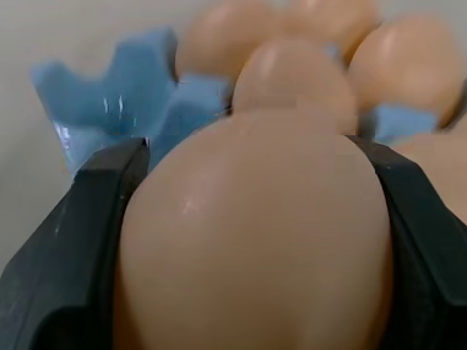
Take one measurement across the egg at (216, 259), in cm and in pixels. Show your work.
Physical size ≈ 3.6 cm
Endpoints: (118, 259), (391, 259)
Size in pixels = 391 − 118 = 273 px
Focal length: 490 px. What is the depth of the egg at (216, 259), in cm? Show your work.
Distance = focal length × physical size ÷ size in pixels = 490 × 3.6 ÷ 273 = 6.5 cm
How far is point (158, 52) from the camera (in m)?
0.189
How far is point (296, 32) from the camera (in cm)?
20.7
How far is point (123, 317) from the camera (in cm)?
6.1
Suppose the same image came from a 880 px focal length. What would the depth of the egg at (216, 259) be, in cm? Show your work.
Distance = focal length × physical size ÷ size in pixels = 880 × 3.6 ÷ 273 = 11.6 cm
